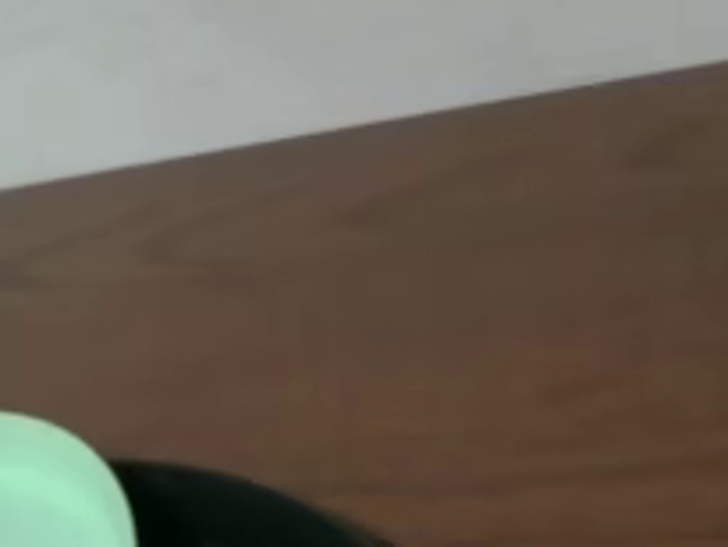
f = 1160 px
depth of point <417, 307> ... 0.465 m.
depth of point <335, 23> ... 0.603 m.
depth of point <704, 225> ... 0.462 m.
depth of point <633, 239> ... 0.468 m.
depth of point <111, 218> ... 0.615 m.
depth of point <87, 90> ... 0.644 m.
